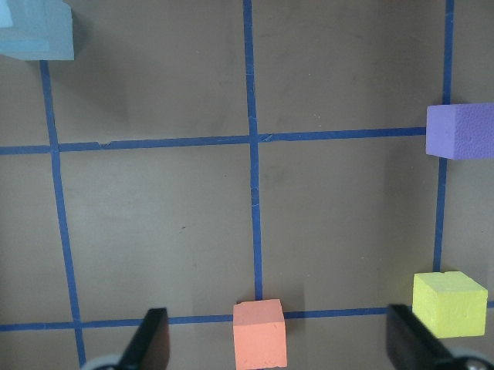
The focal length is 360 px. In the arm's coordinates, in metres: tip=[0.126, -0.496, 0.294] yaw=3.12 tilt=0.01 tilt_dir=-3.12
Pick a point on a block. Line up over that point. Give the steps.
Block: pixel (259, 334)
Going straight down, the gripper lands at: (255, 204)
Gap right in the picture ≈ 0.001 m
Gap up in the picture ≈ -0.147 m
Picture right, in the arm's axes = (cos(yaw), sin(yaw)) = (cos(3.12), sin(3.12)) = (-1.000, 0.022)
Picture up, in the arm's axes = (-sin(yaw), cos(yaw)) = (-0.022, -1.000)
Move = gap right * picture right + gap up * picture up = 0.001 * (-1.000, 0.022) + (-0.147) * (-0.022, -1.000) = (0.002, 0.147) m
New position = tip + move = (0.126, -0.496) + (0.002, 0.147) = (0.128, -0.349) m
Distance to move = sqrt(0.002^2 + 0.147^2) = 0.147 m
Lined up before the move (within 0.02 m)? 0.147 >= 0.02, so no
